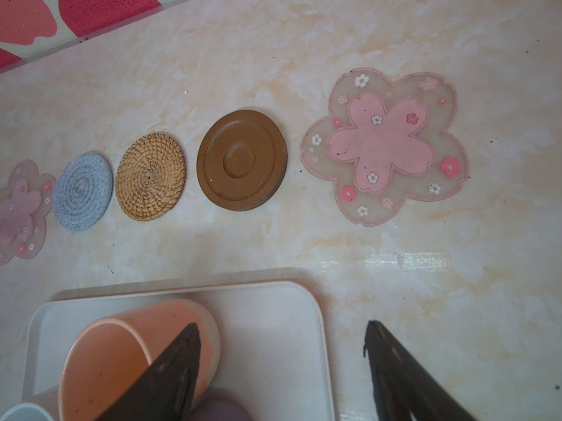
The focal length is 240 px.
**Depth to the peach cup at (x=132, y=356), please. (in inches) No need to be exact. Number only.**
9

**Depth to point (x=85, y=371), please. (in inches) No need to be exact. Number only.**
7

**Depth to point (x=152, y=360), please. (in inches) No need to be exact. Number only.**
6

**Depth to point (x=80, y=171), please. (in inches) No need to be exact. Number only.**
13

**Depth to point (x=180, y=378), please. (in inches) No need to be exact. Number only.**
3

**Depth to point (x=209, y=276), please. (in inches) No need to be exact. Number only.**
10

